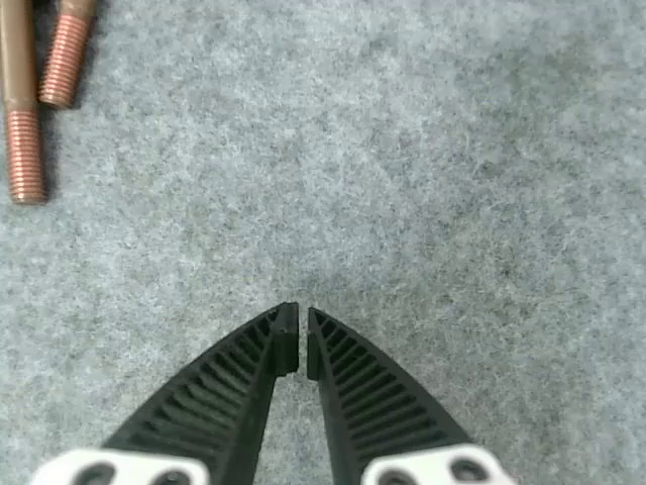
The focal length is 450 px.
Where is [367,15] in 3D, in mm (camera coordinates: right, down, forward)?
(11, -73, 147)

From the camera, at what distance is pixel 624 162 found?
0.472ft

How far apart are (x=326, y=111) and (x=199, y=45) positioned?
4.5cm

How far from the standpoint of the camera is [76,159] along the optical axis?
0.140 m

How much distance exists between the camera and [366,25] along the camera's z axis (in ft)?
0.481

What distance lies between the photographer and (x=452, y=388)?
0.446 feet

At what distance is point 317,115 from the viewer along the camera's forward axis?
143mm

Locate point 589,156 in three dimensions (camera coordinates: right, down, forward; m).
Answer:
(0.081, -0.027, 0.144)

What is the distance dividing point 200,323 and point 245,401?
0.163ft

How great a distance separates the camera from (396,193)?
5.57 inches

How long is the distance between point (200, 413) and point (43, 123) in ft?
0.356

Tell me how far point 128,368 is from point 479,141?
0.127m

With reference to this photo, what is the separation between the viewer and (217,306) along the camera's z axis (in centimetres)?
13.7

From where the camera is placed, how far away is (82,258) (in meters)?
0.137

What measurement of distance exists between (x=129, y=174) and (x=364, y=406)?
3.92 inches

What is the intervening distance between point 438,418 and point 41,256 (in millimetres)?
122

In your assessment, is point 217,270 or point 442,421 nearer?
point 442,421

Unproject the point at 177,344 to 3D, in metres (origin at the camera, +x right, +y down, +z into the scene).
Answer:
(-0.046, 0.030, 0.136)

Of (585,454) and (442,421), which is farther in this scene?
(585,454)

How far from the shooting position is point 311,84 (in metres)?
0.144
